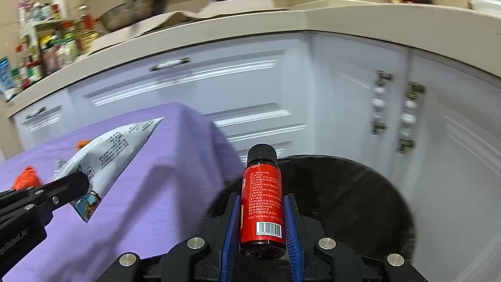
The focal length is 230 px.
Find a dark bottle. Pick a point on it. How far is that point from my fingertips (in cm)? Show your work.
Where the fingertips would meet: at (265, 207), depth ≈ 12.9 cm
Dark bottle: at (262, 240), depth ≈ 9.8 cm
Forward = object depth - fingertip depth = 9.8 - 12.9 = -3.1 cm
Right of the fingertips ≈ -0.1 cm
Down from the fingertips ≈ 0.8 cm
Distance = √(forward² + right² + down²) = √((-3.1)² + (-0.1)² + 0.8²) = 3.2 cm
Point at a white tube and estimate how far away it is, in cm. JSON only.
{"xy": [104, 157], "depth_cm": 15.3}
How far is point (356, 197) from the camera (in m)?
0.329
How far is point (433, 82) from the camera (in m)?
0.240
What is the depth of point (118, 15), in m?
0.611
